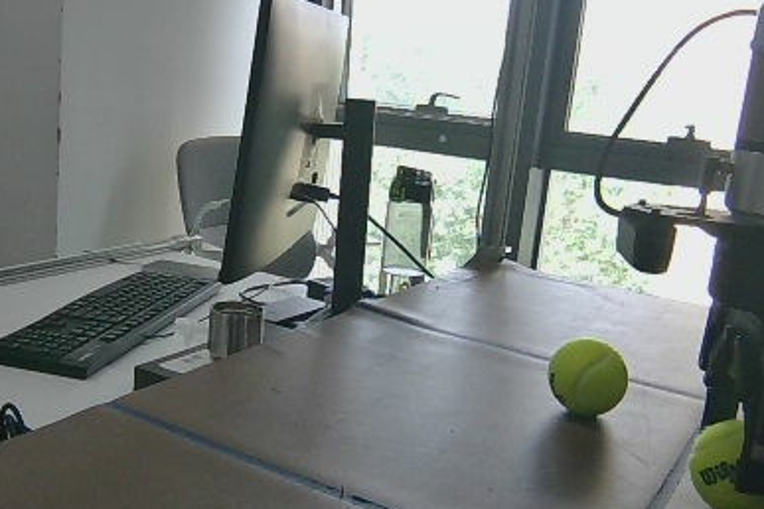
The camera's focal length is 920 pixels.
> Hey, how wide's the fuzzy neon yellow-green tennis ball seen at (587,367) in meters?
0.063 meters, roughly.
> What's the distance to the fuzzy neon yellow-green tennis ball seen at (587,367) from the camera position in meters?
0.780 meters, roughly.
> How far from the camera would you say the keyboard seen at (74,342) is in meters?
The depth is 1.123 meters.
